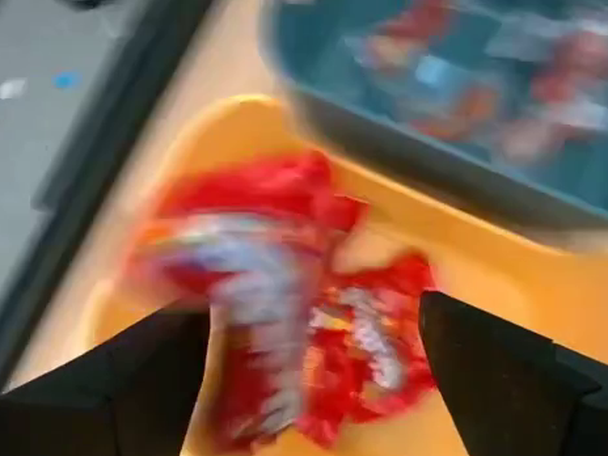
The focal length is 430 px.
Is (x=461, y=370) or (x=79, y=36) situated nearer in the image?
(x=461, y=370)

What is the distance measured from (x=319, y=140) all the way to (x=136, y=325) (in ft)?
0.50

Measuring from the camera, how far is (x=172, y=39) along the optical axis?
0.26 metres

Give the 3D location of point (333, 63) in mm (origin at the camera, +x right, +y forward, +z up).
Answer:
(17, 257, 99)

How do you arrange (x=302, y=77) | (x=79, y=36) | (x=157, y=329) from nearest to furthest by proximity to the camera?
(x=157, y=329)
(x=302, y=77)
(x=79, y=36)

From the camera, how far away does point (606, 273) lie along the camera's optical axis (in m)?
0.18

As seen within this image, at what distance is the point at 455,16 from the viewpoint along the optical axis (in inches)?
10.22

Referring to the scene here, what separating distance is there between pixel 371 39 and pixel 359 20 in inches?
0.59

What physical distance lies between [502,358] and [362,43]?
0.23 m

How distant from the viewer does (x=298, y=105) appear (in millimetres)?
191

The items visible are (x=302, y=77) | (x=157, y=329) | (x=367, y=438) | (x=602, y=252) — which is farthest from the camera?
(x=302, y=77)

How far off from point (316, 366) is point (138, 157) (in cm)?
16.3

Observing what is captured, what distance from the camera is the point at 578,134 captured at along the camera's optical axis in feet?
0.75

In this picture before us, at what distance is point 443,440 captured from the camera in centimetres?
22.1

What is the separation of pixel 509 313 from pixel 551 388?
186 millimetres

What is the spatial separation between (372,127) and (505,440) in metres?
0.13

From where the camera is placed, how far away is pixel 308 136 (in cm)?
20.8

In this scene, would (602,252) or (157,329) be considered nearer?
(157,329)

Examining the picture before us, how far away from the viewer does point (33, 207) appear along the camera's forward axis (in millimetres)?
1136

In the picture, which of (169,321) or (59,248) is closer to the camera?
(169,321)

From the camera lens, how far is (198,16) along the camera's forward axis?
0.862 feet

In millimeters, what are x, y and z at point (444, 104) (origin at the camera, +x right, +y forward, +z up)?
(81, 249, 72)

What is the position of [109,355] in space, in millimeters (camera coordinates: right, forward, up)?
(-31, 66, -21)
